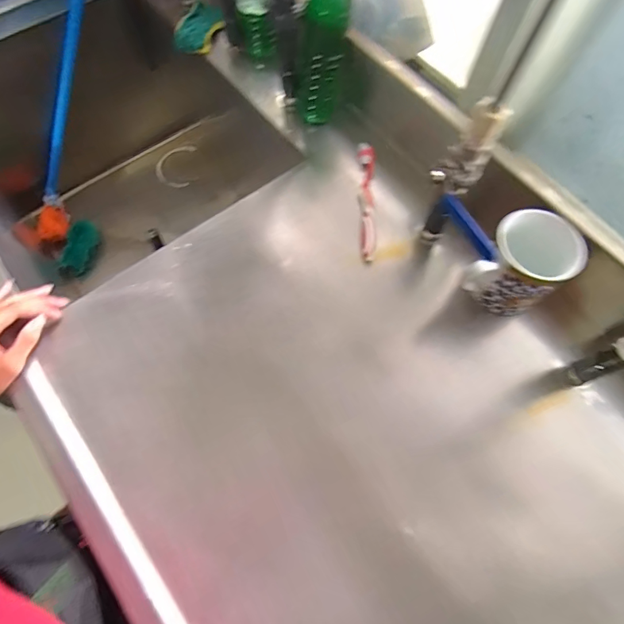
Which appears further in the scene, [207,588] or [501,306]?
[501,306]

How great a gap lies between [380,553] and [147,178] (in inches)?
36.12

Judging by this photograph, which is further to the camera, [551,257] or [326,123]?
[326,123]

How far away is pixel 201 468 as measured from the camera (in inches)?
17.83

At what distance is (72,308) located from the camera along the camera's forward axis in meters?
0.512

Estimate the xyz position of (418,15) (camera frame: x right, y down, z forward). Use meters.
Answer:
(0.142, -0.397, 0.556)

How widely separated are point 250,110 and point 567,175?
73.8 centimetres

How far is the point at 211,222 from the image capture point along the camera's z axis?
1.829ft

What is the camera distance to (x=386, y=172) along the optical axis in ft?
1.986

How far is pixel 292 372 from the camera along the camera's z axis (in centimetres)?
48.3

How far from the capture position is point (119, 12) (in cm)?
75.6

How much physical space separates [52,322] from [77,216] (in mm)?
540

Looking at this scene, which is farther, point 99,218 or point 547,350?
point 99,218

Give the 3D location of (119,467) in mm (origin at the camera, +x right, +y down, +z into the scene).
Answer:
(-207, 167, 446)

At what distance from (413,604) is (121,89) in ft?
3.355

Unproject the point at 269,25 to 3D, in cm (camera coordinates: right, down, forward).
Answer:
(-6.4, -42.9, 62.4)

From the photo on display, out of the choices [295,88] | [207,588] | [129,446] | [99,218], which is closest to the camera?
[207,588]

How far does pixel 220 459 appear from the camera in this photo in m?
0.456

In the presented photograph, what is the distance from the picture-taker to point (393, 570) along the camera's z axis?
41.7cm

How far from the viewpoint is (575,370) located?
1.582 feet

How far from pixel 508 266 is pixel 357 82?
1.233ft

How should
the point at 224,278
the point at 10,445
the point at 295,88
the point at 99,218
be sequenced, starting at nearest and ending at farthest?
the point at 224,278 → the point at 295,88 → the point at 99,218 → the point at 10,445

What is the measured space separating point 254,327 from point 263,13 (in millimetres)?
467
